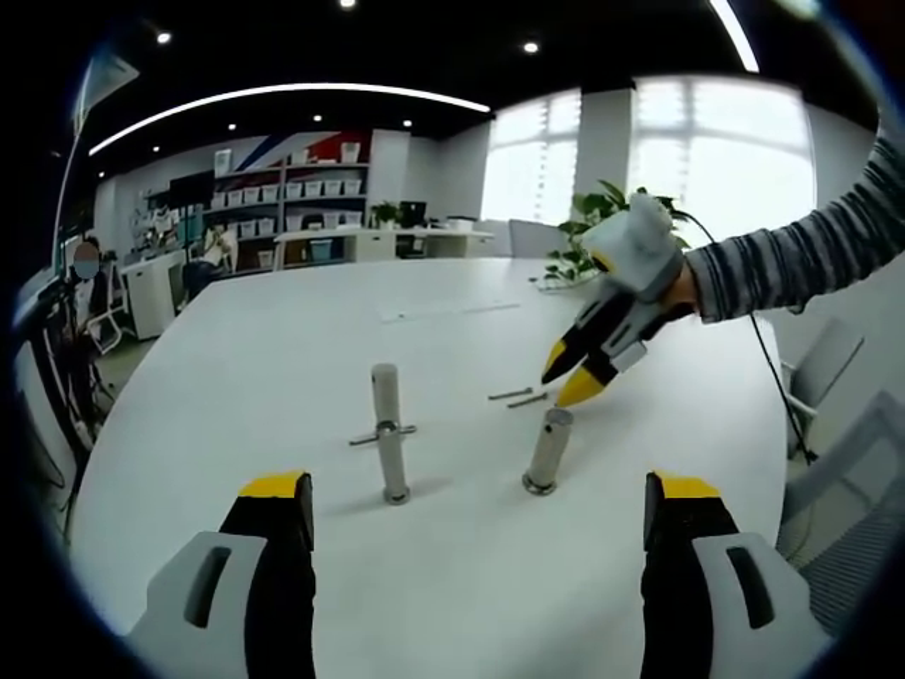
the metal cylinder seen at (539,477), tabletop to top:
6.4 cm.
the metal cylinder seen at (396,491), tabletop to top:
6.3 cm.
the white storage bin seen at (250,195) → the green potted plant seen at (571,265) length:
510.6 cm.
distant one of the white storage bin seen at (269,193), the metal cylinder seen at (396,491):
The white storage bin.
